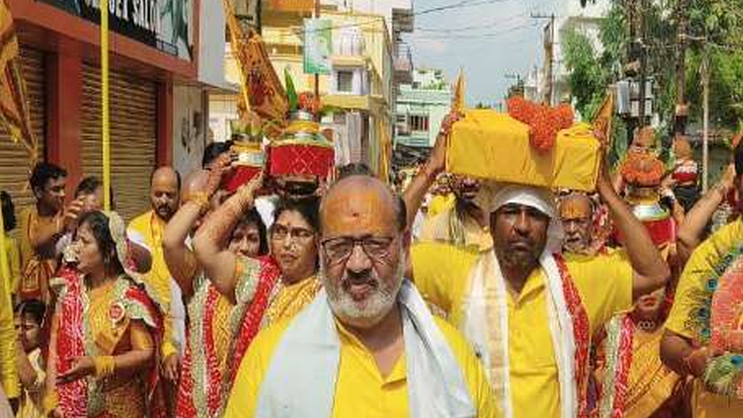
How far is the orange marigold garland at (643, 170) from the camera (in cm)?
568.0
